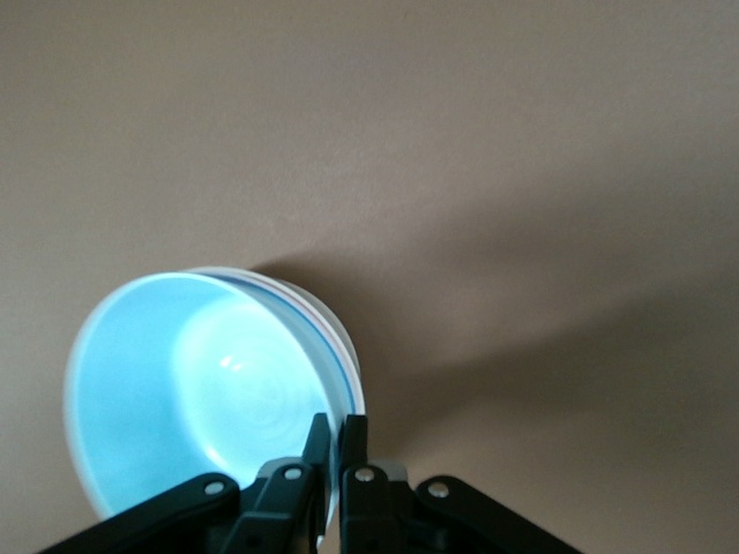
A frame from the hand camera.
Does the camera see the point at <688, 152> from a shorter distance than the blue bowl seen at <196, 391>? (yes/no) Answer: yes
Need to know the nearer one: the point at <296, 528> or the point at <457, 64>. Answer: Pretty sure it's the point at <296, 528>.
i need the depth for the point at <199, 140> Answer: About 220 millimetres.
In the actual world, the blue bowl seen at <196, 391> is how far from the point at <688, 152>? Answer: Straight line: 240 millimetres.
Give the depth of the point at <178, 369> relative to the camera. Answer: Its depth is about 209 millimetres.
